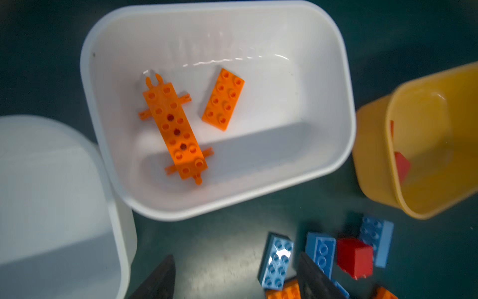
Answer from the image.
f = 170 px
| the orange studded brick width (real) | 1.2 inches |
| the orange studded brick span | 2.5 inches |
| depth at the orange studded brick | 7.7 inches |
